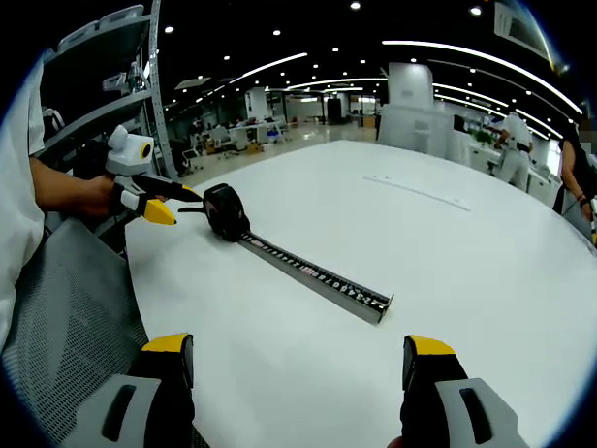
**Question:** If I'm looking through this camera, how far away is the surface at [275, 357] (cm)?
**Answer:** 15.3 cm

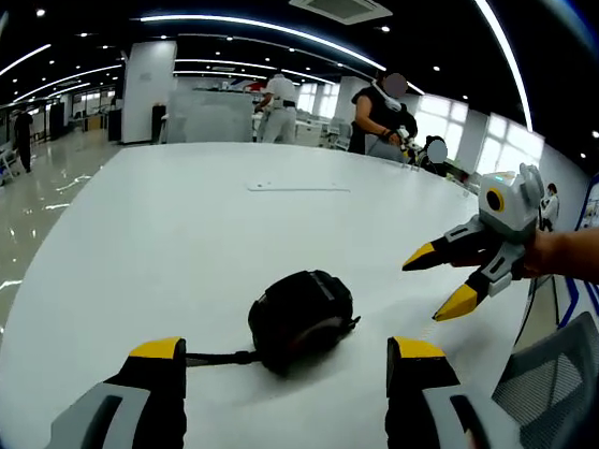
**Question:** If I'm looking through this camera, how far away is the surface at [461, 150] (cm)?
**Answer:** 439.4 cm

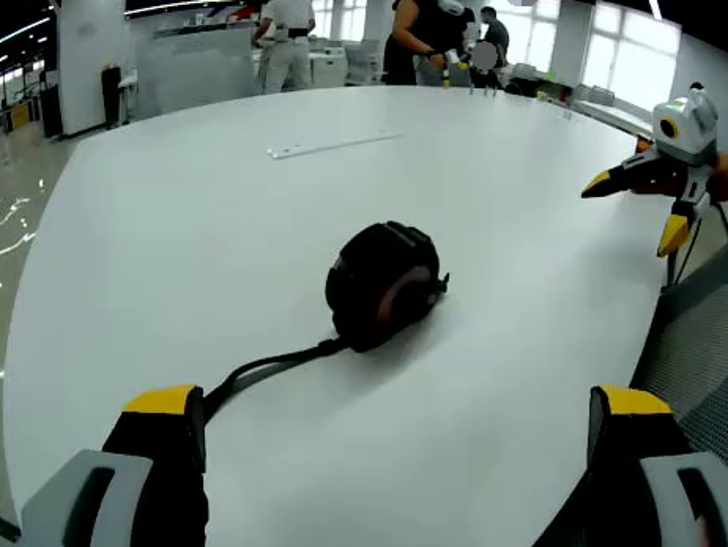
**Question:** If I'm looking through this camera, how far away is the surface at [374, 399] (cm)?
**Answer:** 21.8 cm

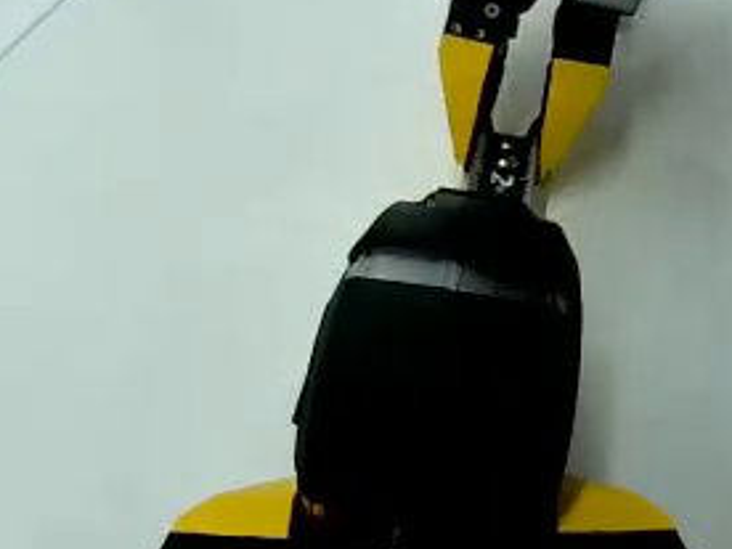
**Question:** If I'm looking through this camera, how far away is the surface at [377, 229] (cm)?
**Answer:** 9.2 cm

